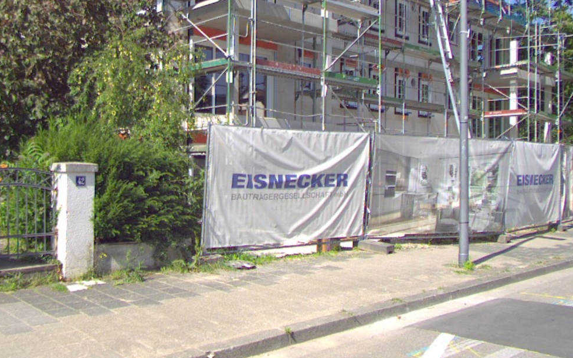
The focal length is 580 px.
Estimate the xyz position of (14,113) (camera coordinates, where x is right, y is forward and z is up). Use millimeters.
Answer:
(-4686, 9413, 1080)

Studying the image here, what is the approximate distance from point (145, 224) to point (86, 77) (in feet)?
10.4

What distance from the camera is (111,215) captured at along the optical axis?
721 centimetres

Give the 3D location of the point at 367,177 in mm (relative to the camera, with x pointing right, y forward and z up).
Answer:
(1339, 10512, 30)

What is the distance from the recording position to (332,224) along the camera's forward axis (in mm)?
10072

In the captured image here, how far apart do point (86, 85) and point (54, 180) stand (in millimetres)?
1954

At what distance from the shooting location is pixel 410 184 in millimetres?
11063

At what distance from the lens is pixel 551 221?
586 inches

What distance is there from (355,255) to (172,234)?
10.3ft

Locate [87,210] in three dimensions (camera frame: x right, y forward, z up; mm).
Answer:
(-2519, 7098, -393)

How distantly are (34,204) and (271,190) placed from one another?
3581mm

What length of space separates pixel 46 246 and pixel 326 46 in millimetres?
12068

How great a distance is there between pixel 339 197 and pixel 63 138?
470 cm

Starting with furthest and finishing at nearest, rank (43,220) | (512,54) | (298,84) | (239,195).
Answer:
(512,54)
(298,84)
(239,195)
(43,220)

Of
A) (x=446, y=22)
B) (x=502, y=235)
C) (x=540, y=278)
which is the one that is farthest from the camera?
(x=446, y=22)

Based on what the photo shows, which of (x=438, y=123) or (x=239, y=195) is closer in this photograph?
(x=239, y=195)

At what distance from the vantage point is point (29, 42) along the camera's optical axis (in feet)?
31.6

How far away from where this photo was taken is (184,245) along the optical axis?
830 cm

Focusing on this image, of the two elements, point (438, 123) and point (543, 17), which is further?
point (543, 17)

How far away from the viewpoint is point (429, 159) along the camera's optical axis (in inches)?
443

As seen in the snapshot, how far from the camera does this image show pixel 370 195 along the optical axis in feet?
34.8

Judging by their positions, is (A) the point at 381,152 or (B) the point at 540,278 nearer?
(B) the point at 540,278

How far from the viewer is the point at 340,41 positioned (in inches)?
836
